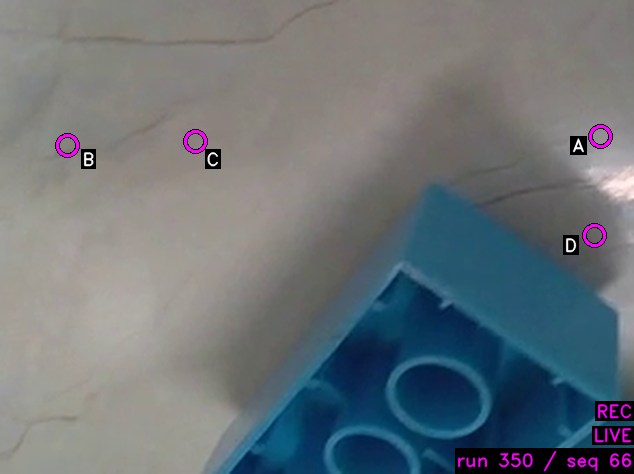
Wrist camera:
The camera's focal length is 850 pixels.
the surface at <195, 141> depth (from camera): 123mm
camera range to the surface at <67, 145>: 130mm
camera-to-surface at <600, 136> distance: 104mm
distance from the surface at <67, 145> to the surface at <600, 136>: 77mm
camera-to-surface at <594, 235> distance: 111mm
